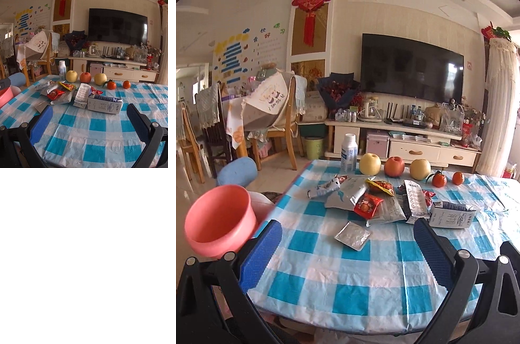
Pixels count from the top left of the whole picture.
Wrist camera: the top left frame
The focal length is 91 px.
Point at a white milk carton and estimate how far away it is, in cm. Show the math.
Location: (105, 105)
Endpoints: (87, 101), (121, 107)
Apparent size = sqrt((121 - 87)^2 + (107 - 101)^2) = 35 px
Actual size: about 13.3 cm
Distance = focal length * actual size / apparent size = 91 * 13.3 / 35 = 34.6 cm
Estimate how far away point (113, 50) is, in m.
1.735
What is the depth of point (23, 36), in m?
1.819
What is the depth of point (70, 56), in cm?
163.0
